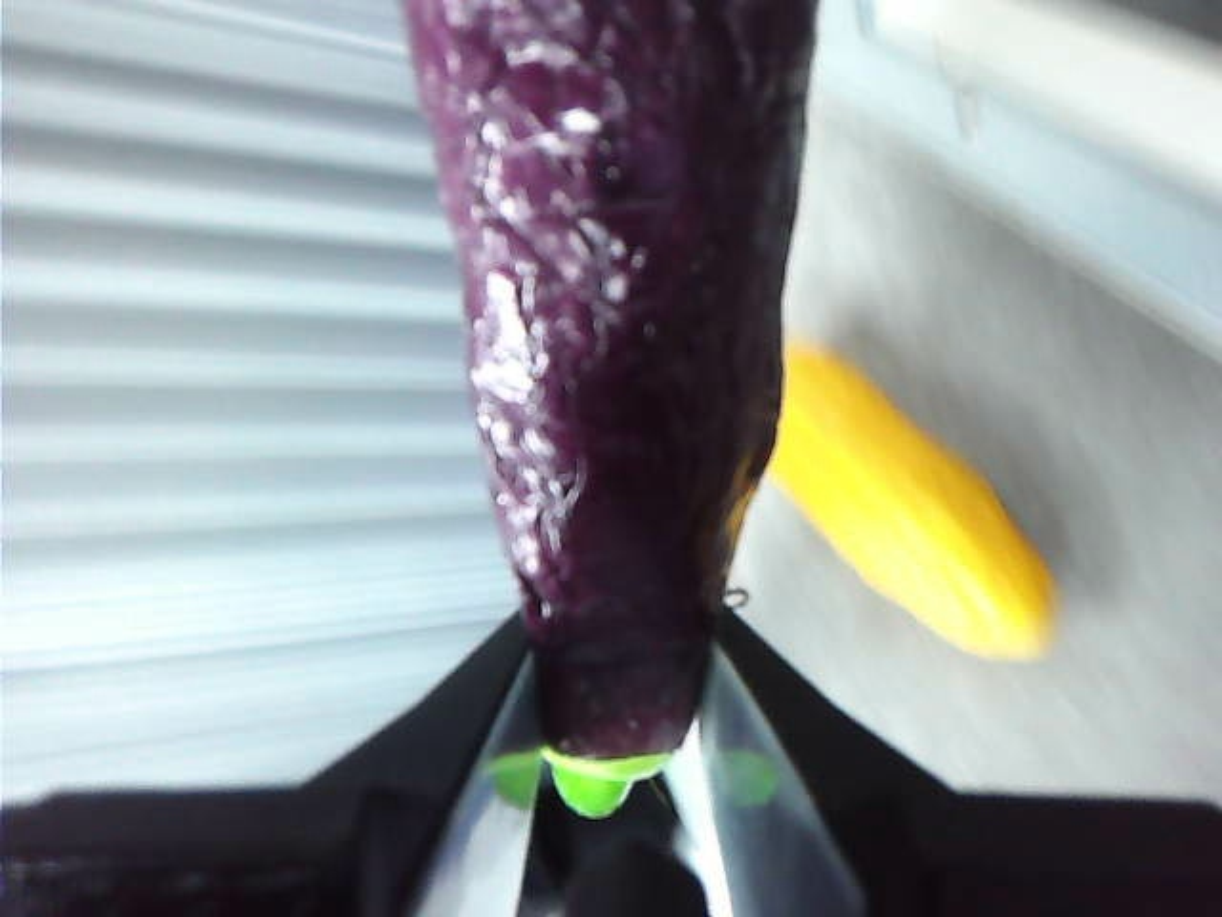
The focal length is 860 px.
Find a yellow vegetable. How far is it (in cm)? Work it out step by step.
Pixel: (905, 511)
Opposite edges: (855, 570), (954, 455)
Size in the image = sqrt((954 - 855)**2 + (570 - 455)**2) = 152 px
Real size ~ 4.5 cm
Distance = focal length * real size / size in the image = 860 * 4.5 / 152 = 25.5 cm
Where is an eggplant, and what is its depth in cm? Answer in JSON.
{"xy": [617, 138], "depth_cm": 6.9}
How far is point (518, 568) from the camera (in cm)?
10.2
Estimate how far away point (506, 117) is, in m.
0.070
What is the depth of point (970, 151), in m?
0.262
